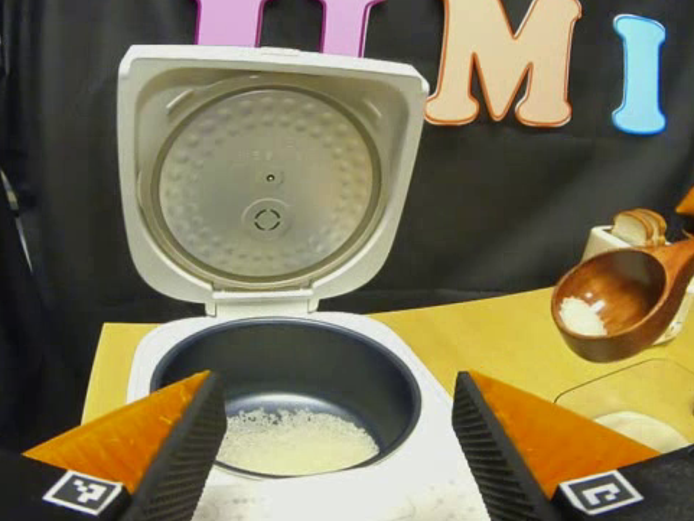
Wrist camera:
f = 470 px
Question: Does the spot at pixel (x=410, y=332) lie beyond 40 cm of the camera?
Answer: yes

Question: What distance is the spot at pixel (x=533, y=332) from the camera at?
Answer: Approximately 67.5 cm.

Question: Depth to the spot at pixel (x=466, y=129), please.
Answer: Its depth is about 71.4 cm.

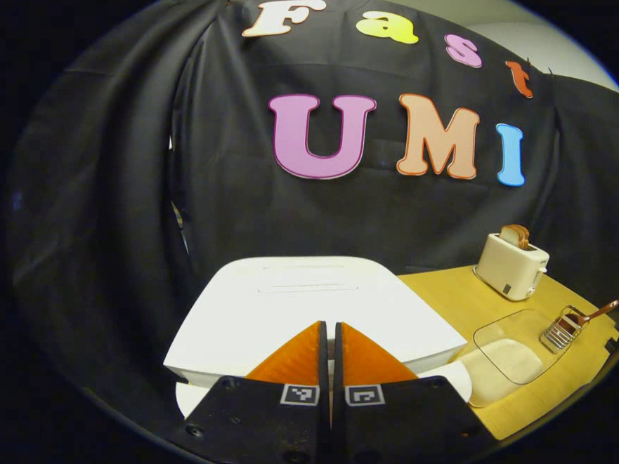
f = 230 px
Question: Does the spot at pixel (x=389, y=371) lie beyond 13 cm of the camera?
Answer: no

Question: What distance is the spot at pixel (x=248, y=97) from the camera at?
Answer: Approximately 51.5 cm.

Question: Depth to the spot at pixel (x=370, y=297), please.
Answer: Its depth is about 20.8 cm.

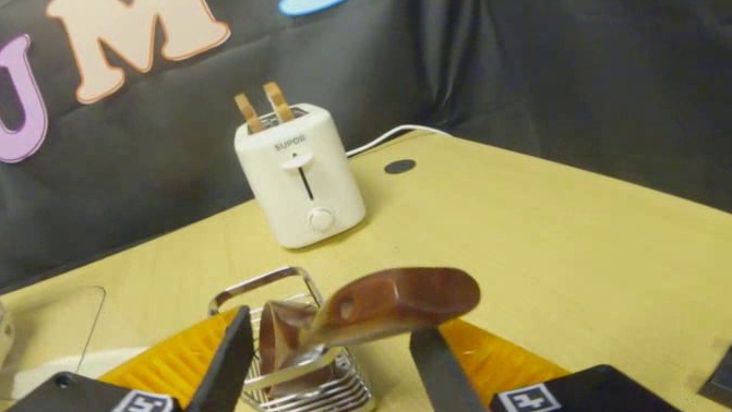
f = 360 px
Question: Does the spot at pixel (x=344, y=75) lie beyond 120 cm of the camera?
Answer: no

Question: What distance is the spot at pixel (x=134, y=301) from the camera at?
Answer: Approximately 37.8 cm.

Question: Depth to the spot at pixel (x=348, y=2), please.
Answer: Its depth is about 62.3 cm.

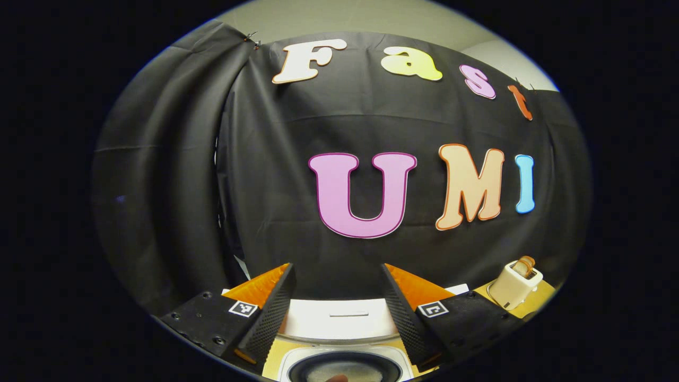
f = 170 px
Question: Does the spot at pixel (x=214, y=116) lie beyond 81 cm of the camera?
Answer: no

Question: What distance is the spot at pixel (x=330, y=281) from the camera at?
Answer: Approximately 48.7 cm.

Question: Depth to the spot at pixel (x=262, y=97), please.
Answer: Its depth is about 43.5 cm.

